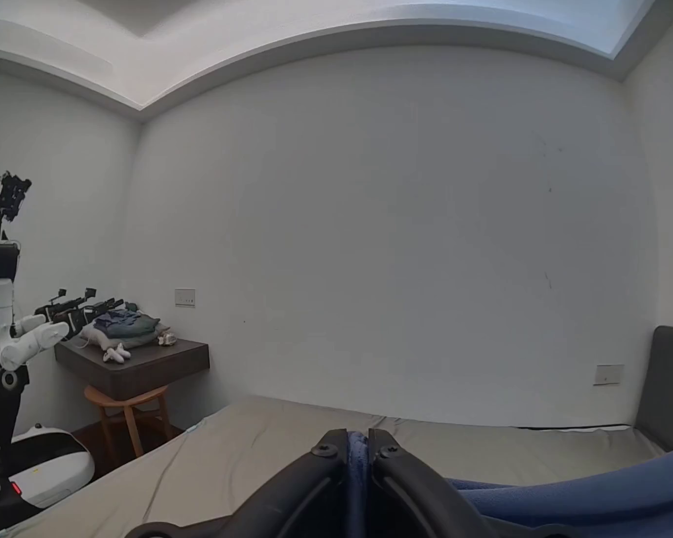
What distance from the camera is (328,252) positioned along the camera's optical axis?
1.182 m

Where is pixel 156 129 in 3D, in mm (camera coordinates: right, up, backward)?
(-1321, 1074, -1645)

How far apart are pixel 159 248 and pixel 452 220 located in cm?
162.0

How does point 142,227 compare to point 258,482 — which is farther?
point 142,227

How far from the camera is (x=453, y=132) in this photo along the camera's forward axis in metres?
1.056

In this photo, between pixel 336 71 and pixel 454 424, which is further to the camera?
pixel 336 71

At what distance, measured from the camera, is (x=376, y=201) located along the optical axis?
1135 mm

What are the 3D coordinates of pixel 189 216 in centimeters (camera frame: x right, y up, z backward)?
(-82.8, 31.6, -144.2)

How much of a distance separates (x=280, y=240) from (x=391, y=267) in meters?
0.515

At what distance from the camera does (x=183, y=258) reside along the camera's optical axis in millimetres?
1441

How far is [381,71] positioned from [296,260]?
1028 millimetres

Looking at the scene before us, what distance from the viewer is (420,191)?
3.558 feet

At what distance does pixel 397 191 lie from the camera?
111.2 cm

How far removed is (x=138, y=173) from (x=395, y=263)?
6.235 ft

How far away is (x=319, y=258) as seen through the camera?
119.3 centimetres

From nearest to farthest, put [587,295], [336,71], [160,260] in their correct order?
[587,295], [336,71], [160,260]

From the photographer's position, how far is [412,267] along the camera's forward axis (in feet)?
3.523

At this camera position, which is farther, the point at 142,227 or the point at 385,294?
the point at 142,227

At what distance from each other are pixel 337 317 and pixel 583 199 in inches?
47.63

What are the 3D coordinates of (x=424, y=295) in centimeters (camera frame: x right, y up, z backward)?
(34.3, -9.8, -105.4)

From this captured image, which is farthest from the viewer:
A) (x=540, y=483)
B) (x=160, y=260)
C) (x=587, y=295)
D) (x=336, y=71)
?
(x=160, y=260)

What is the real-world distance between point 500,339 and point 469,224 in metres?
0.478

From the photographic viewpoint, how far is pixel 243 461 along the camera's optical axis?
707 millimetres
